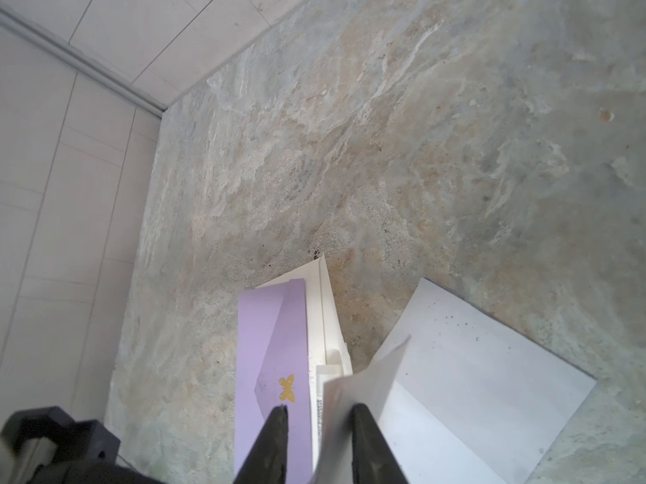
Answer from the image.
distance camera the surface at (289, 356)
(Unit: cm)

Approximately 32.2 centimetres.

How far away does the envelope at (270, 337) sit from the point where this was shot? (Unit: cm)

Approximately 34.1 centimetres.

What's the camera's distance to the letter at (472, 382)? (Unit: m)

Approximately 0.220 metres.

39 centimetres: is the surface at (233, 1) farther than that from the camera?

Yes.

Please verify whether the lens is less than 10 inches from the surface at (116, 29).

No.

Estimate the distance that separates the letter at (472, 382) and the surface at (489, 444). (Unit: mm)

Approximately 39 millimetres.

